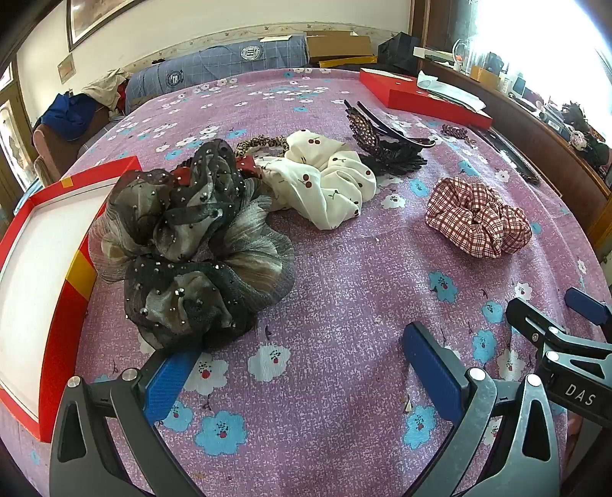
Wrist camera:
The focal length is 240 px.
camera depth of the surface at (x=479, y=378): 2.3 in
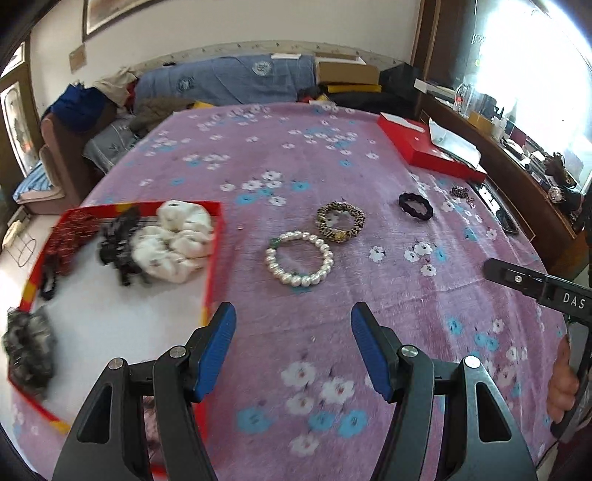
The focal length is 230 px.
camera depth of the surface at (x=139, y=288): 7.2 in
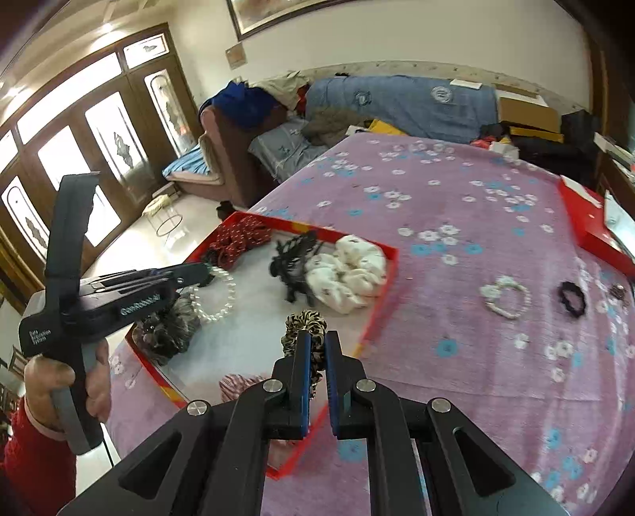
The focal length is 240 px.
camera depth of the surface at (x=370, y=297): 9.9 in
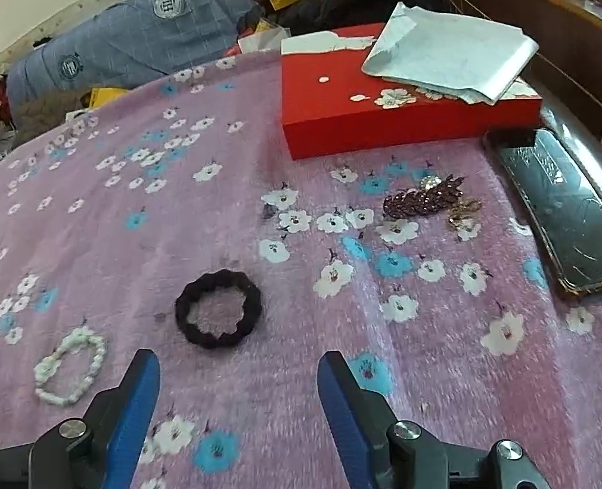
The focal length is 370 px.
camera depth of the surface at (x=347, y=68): 12.9 in
